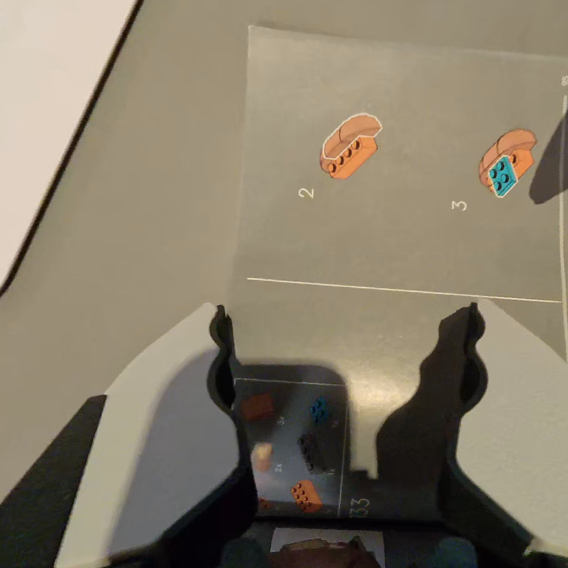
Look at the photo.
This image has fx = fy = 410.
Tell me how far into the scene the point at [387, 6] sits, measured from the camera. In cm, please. 16.7 centimetres.
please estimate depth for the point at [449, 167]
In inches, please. 6.1 inches.
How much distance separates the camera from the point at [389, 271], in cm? 15.3 centimetres.
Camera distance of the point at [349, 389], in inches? 5.8 inches.
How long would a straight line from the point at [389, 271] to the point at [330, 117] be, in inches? 2.5 inches.
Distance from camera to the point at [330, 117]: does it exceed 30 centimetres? No.
